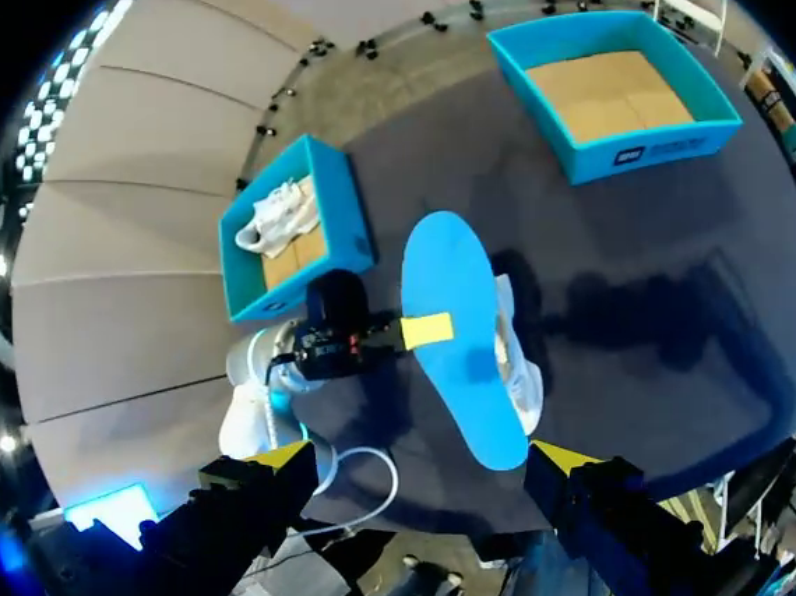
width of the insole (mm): 75
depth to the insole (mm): 244
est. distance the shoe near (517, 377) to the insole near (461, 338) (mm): 202
